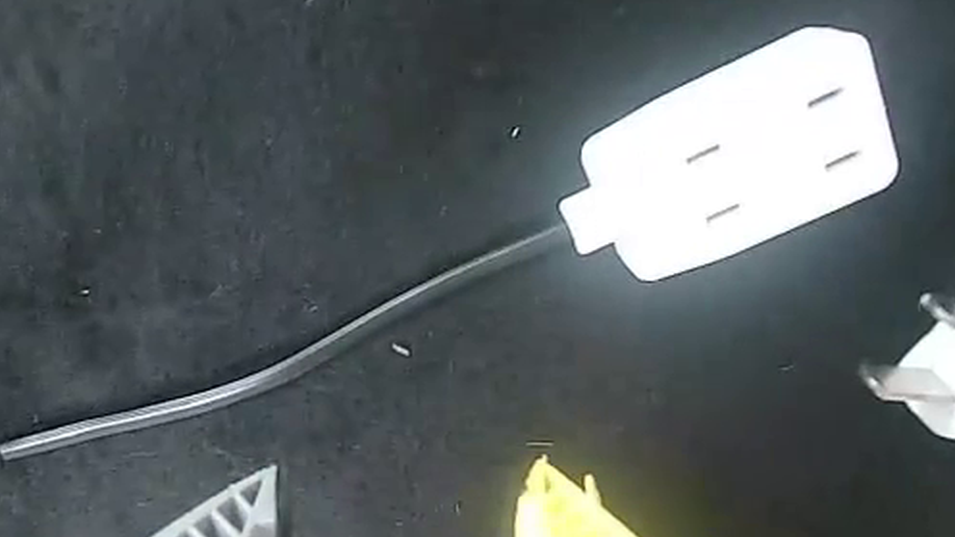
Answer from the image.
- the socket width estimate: 3.2 cm
